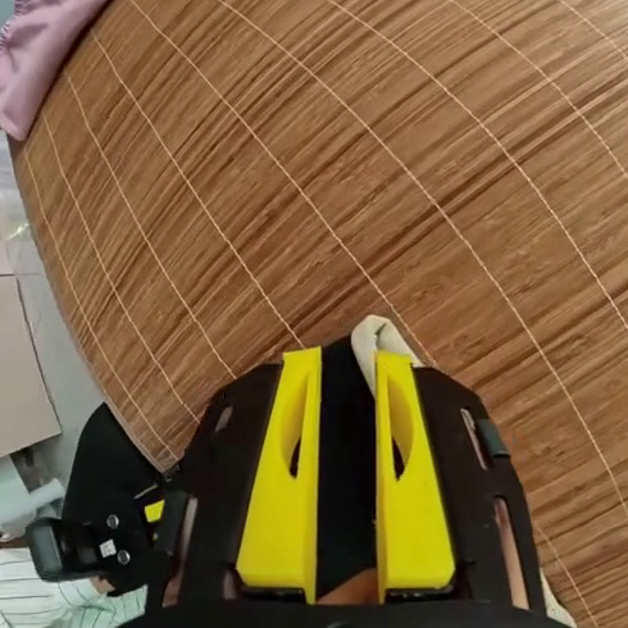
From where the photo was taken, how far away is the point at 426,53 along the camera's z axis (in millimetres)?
203

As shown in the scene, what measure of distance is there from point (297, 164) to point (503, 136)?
0.14 metres

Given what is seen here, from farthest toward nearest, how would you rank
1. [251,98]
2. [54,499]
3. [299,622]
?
[54,499] → [251,98] → [299,622]

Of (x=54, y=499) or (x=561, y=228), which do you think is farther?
(x=54, y=499)

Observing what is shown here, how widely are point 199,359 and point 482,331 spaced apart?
0.23 m

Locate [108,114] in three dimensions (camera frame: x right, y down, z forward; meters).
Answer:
(-0.232, -0.228, 0.340)

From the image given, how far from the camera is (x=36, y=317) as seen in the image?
146.8cm

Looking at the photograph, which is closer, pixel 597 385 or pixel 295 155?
pixel 597 385

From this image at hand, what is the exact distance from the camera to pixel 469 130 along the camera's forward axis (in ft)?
0.65

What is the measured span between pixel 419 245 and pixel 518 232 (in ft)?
0.20

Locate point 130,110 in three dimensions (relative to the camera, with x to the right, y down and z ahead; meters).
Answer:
(-0.195, -0.218, 0.325)

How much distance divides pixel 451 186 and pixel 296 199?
106 millimetres

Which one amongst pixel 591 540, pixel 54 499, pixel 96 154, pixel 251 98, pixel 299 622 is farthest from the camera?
pixel 54 499

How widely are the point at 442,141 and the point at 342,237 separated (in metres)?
0.09

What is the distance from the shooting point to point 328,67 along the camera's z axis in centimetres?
23.3

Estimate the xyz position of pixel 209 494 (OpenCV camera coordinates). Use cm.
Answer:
(-2.4, 3.8, 7.0)

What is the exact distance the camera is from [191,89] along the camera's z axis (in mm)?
290

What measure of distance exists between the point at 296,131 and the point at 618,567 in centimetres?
42.0

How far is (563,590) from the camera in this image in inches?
7.15

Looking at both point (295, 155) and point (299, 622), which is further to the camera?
point (295, 155)

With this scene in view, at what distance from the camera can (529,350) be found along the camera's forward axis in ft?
0.64

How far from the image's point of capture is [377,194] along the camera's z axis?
0.743 feet

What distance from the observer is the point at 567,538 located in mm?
182
